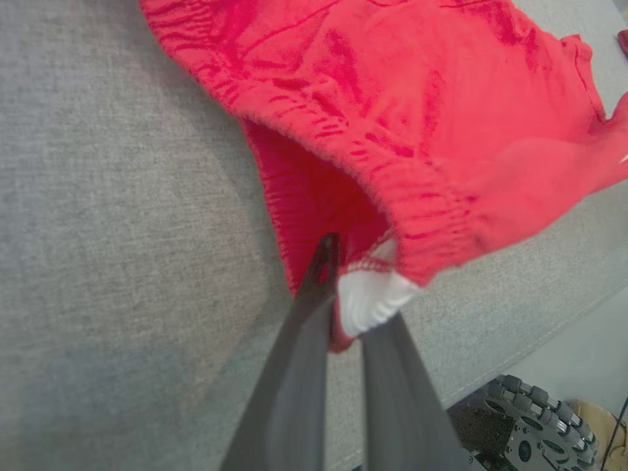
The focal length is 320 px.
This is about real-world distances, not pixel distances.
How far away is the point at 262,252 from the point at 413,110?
3.97 inches

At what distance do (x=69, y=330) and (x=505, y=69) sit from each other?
257 mm

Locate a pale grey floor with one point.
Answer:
[610,340]

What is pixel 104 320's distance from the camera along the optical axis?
0.318 ft

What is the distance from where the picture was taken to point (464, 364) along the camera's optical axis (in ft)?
0.50

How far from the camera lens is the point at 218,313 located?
0.11m

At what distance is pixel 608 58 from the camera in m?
0.29

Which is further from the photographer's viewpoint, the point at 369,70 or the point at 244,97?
the point at 369,70

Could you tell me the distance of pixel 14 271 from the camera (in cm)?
8.9

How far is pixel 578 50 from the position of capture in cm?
23.3

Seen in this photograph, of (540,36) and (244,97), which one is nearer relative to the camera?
(244,97)

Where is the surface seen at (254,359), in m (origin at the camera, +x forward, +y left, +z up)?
(0.113, 0.020, -0.043)

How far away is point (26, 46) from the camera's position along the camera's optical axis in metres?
0.10

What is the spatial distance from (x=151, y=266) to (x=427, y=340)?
0.12 metres

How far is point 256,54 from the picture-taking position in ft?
0.39

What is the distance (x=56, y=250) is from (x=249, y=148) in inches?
2.63

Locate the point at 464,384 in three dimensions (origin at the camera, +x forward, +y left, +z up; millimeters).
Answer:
(152, -74, -73)

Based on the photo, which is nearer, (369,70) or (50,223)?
(50,223)
